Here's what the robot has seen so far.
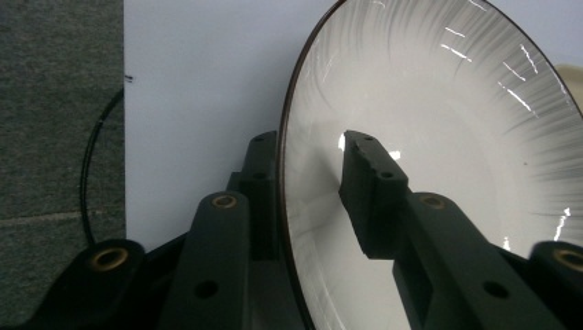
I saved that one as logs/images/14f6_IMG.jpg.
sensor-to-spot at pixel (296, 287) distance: 7.2 cm
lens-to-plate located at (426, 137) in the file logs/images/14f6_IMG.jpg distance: 14.1 cm
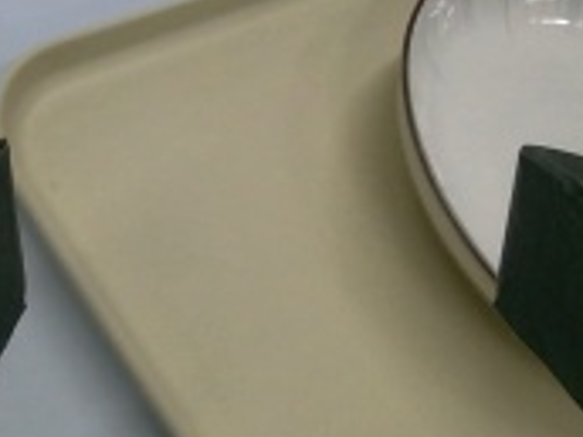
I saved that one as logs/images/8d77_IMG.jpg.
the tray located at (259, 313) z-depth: 20.2 cm
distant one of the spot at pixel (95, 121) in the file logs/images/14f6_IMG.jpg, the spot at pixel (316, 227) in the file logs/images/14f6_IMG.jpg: the spot at pixel (95, 121) in the file logs/images/14f6_IMG.jpg
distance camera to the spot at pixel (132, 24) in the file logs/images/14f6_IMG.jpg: 10.4 cm
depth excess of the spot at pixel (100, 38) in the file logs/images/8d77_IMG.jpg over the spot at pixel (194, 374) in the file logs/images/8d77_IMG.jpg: 3.2 cm
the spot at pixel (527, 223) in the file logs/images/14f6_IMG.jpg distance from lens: 15.3 cm
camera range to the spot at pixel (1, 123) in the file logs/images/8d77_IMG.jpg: 19.0 cm
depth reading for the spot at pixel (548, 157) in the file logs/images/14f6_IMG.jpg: 15.8 cm
